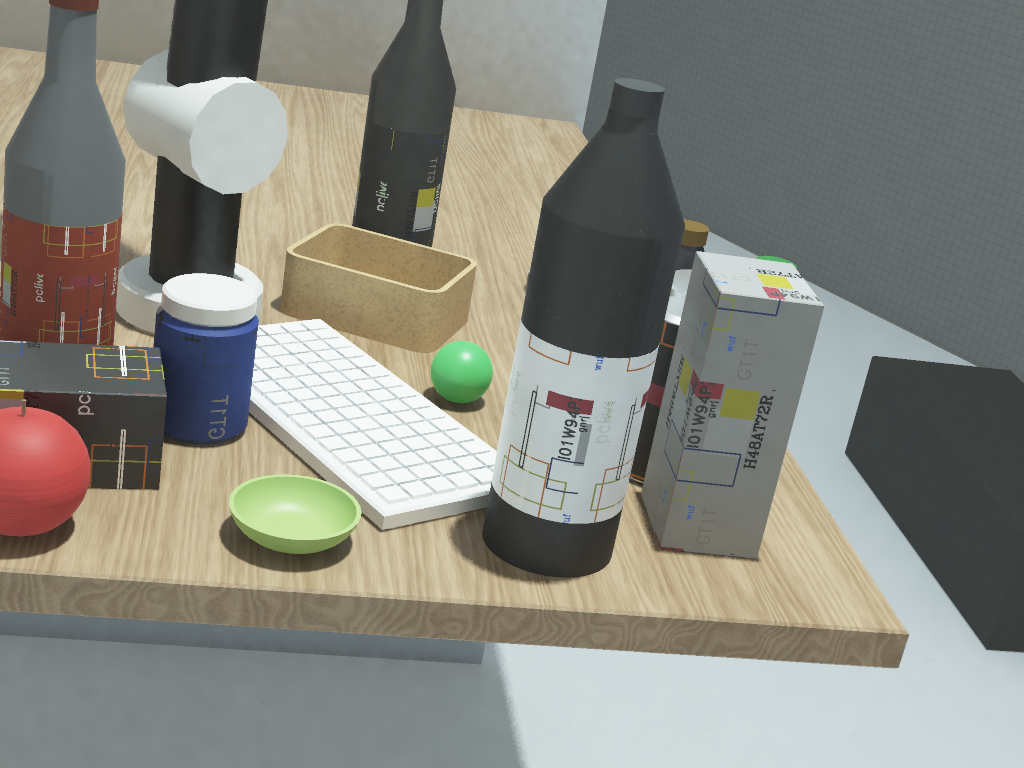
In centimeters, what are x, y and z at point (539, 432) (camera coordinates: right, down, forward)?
(1.7, 3.0, 94.1)

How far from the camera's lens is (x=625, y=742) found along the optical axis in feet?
7.70

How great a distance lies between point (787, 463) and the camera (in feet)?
3.92

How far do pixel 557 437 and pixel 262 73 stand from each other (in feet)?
4.04

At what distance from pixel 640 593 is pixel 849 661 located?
146 mm

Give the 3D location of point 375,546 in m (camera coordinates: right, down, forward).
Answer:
(-0.087, 0.104, 0.973)

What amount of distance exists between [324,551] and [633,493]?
0.25m

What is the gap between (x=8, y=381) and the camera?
0.95 metres

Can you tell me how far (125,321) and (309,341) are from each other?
0.15 metres

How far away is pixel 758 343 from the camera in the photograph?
974 millimetres

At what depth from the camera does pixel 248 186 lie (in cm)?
119.3

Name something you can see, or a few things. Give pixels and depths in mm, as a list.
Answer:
- bin (375, 296): 1267 mm
- bowl (294, 513): 985 mm

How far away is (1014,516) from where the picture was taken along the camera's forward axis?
8.982 ft

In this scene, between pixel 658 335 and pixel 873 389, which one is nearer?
pixel 658 335

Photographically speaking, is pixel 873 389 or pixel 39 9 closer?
pixel 39 9

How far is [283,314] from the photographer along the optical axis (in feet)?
4.27

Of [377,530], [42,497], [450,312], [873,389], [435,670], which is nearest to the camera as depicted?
[42,497]

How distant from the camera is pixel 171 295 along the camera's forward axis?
1.02 meters
